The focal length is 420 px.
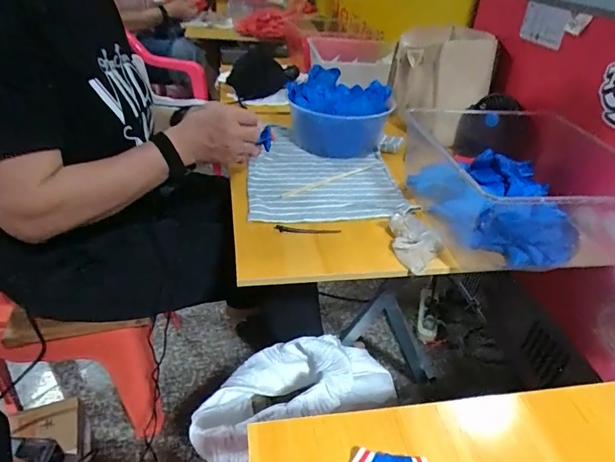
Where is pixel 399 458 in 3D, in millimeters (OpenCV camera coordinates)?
(92, 227, 422)

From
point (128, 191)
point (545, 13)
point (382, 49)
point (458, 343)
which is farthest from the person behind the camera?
point (382, 49)

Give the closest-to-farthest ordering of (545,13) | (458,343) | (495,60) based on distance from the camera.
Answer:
(545,13) → (495,60) → (458,343)

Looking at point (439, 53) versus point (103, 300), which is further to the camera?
point (439, 53)

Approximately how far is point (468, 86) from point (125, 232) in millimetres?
965

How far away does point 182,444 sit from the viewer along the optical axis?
0.974 m

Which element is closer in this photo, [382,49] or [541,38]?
[541,38]

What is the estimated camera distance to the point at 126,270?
2.632ft

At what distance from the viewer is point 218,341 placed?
1.234 meters

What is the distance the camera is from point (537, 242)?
2.181 feet

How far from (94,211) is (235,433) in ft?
1.331

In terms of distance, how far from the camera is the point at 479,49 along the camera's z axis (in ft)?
3.621

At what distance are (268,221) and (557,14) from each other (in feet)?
2.772

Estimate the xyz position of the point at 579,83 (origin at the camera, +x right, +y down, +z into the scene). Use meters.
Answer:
(0.607, -0.329, 0.945)

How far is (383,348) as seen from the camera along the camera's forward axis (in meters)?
1.244

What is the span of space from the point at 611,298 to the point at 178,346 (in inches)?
41.35

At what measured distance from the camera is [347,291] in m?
1.367

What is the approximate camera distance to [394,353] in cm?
120.7

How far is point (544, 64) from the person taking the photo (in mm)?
1036

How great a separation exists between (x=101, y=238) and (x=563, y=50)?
1.054 m

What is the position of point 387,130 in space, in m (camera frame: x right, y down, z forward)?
(0.213, -0.267, 1.129)

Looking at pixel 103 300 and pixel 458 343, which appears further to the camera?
pixel 458 343

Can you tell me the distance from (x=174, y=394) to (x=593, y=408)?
0.932m
